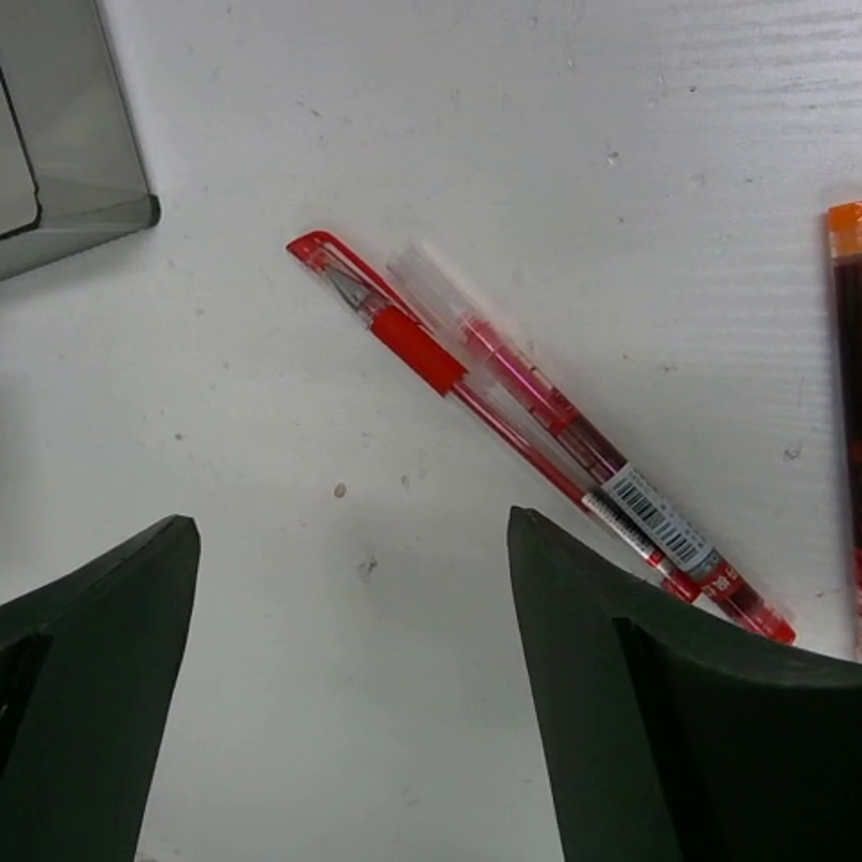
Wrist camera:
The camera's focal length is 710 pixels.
Q1. How far must I push the gripper forward so the fingertips line up with the red pen at pixel column 320, row 250?
1. 15.3cm
2. 9.4cm
3. 5.8cm
A1. 2

Q2. Left or right: where is the red pen at pixel column 320, row 250 relative to the jaws?
1. left
2. right
A2. 1

